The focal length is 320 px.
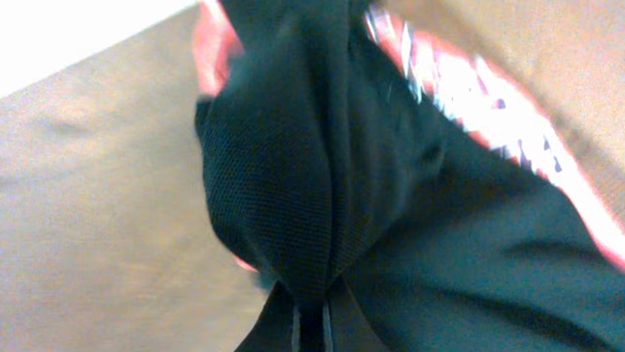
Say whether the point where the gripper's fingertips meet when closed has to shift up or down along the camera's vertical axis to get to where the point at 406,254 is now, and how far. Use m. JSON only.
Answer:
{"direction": "down", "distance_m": 0.021}

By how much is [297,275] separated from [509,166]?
0.780 ft

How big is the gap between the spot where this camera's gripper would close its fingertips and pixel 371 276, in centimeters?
13.4

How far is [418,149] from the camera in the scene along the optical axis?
25.3 centimetres

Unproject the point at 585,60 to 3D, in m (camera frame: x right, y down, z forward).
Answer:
(0.268, -0.111, 0.305)

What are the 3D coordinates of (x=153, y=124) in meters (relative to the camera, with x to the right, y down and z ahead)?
(-0.141, -0.045, 0.287)

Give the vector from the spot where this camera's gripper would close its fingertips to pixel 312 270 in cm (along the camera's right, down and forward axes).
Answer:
(0.1, -1.1, -1.5)

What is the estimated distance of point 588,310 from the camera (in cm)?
21.5

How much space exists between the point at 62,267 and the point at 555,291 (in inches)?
14.48

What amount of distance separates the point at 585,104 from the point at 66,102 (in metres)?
0.482

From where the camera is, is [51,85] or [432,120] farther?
[51,85]

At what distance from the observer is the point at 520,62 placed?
0.301 meters

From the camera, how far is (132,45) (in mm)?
314

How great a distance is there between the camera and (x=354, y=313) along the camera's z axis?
0.212ft

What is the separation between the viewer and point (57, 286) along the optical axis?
0.243 meters

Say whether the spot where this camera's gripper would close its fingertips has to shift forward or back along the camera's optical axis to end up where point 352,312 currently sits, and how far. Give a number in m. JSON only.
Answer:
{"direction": "back", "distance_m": 0.030}

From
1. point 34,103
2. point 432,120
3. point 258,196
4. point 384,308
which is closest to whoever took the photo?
point 258,196

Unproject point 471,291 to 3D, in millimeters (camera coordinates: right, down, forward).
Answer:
(112, 81, 219)

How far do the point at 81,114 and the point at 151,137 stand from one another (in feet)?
0.241

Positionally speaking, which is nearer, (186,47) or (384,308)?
(384,308)

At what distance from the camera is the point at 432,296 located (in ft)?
0.713

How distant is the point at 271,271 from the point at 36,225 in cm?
27.8

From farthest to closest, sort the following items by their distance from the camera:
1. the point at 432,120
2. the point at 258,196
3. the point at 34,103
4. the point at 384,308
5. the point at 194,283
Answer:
1. the point at 34,103
2. the point at 432,120
3. the point at 194,283
4. the point at 384,308
5. the point at 258,196

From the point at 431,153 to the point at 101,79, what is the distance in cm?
31.1

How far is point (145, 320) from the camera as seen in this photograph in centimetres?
23.6

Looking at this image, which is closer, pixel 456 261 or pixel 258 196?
pixel 258 196

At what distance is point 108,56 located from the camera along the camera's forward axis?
31.0 centimetres
